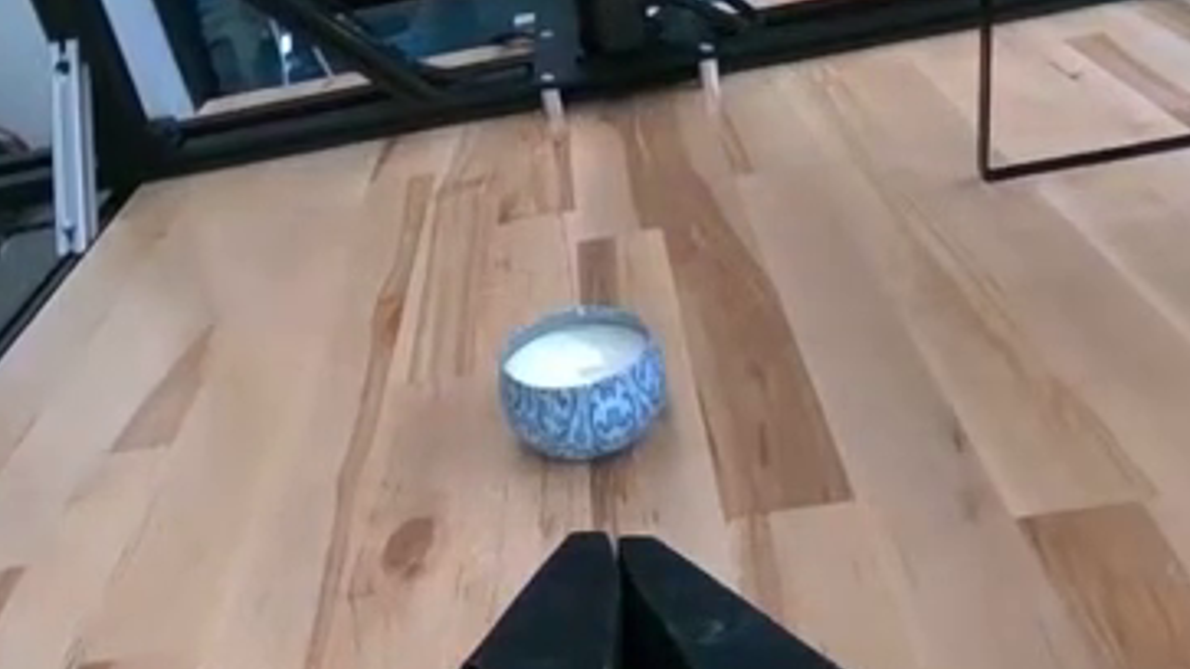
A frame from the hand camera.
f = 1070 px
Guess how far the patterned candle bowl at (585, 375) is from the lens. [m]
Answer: 0.400 m.
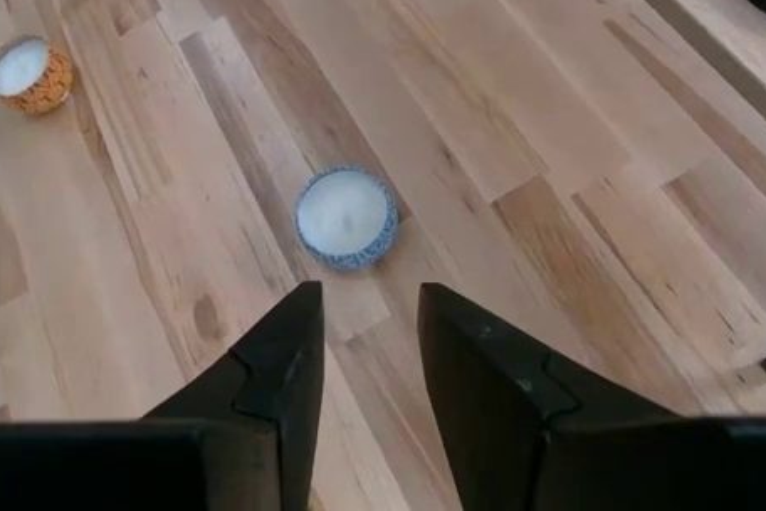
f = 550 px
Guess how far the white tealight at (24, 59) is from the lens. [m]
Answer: 0.436 m.
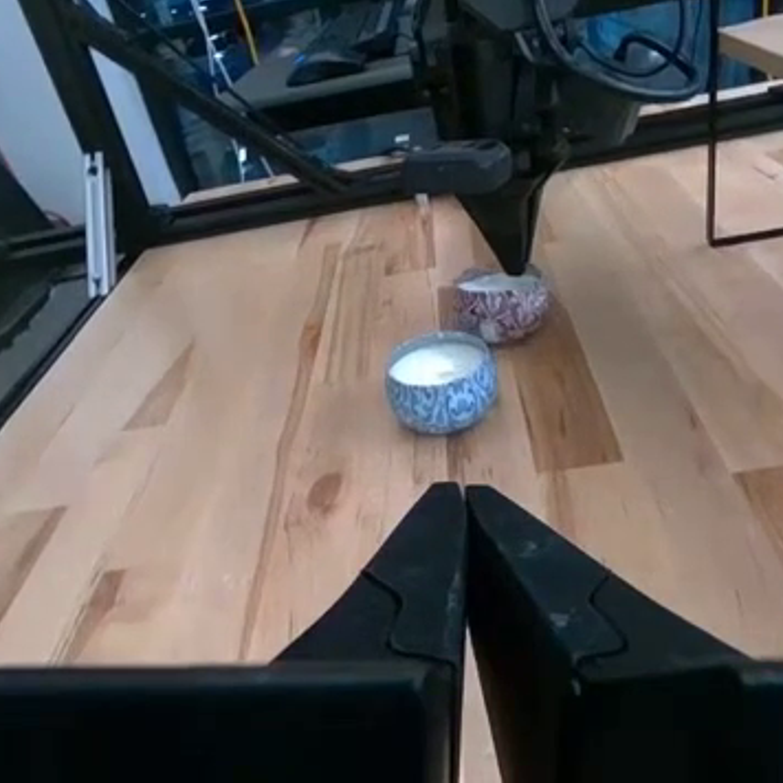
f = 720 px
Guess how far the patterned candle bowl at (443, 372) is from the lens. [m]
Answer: 0.400 m.
